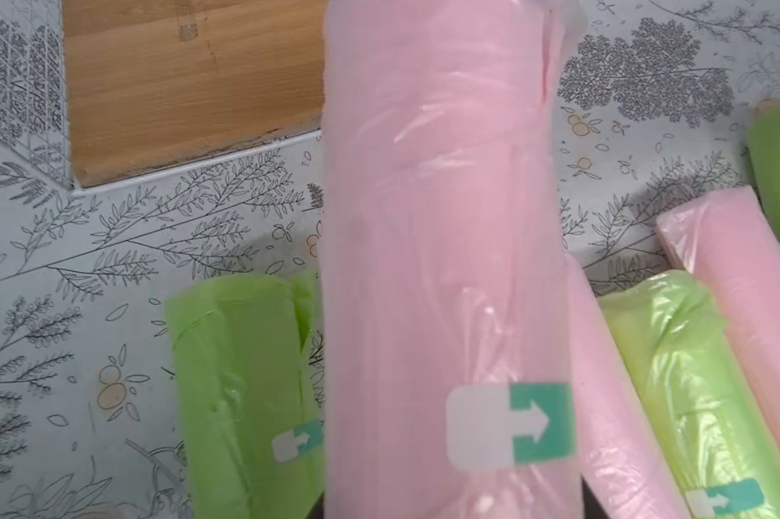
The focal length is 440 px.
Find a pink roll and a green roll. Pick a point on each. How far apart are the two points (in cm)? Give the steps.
Pink roll: at (719, 241), depth ≈ 23.0 cm
Green roll: at (750, 511), depth ≈ 18.0 cm
Gap across the image ≈ 10.4 cm
Depth gap = 23.0 − 18.0 = 5.0 cm
Distance = √(gap across the image² + depth gap²) = √(10.4² + 5.0²) = 11.5 cm
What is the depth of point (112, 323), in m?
0.23
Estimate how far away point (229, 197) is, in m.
0.26
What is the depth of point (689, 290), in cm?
20.9
